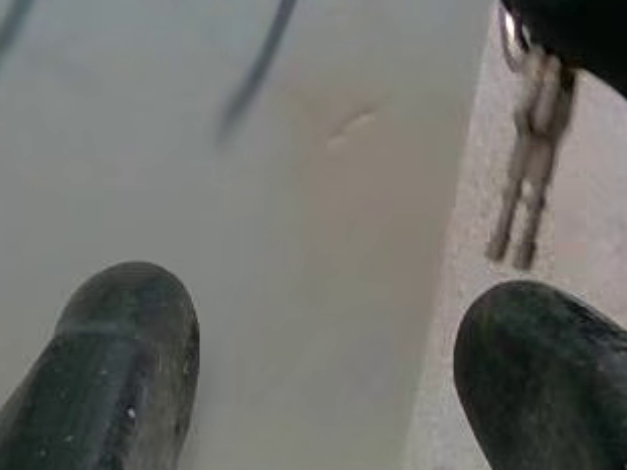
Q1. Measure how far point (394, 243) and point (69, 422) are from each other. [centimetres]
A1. 19.3 centimetres

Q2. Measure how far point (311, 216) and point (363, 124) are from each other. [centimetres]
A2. 3.0 centimetres

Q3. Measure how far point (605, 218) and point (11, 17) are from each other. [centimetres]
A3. 21.9 centimetres

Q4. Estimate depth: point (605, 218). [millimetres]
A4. 305 millimetres

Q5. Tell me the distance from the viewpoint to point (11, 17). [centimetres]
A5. 17.9 centimetres

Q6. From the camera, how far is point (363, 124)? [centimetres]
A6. 23.5 centimetres

